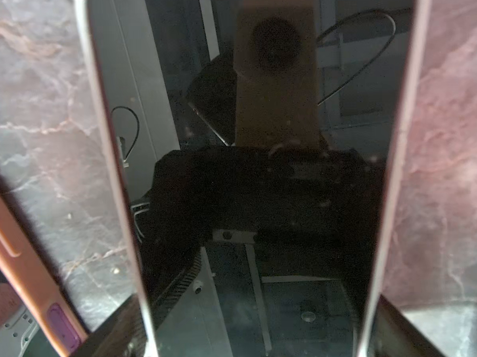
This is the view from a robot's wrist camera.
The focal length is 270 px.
Which vertical adjustment, up or down in the camera picture, aims the jaws straight at the phone at [222, 9]? Up.
Exercise: find the lateral displacement from the fingertips to the phone at [222, 9]. No need to be exact. Left: 8mm.
How far forward, along the gripper's axis, is the phone at [222, 9] from the tips of the jaws? No need to be exact. Roughly 11mm.
